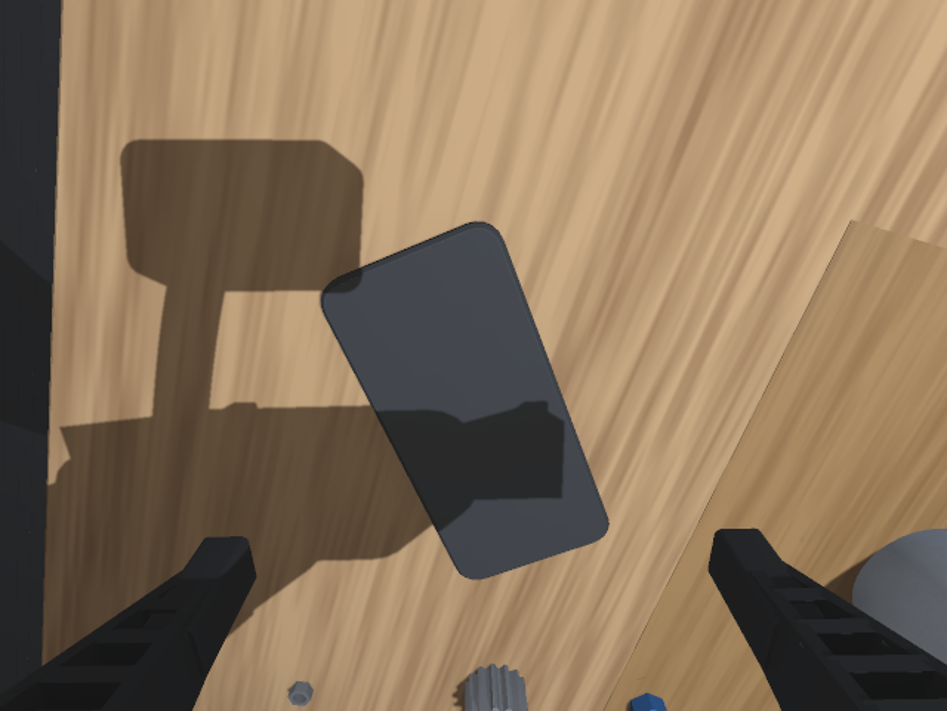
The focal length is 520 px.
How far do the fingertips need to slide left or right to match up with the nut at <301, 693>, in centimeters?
It comes to 8.4 cm to the left.

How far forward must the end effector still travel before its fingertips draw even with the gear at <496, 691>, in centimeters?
The gear at <496, 691>: 8.4 cm.

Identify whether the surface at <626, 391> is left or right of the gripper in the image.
Confirmed: right.

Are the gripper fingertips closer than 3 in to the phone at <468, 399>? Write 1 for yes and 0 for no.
0

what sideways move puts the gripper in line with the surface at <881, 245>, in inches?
Probably 5.6 in to the right.

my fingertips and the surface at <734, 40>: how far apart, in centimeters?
About 16.9 cm straight-line.

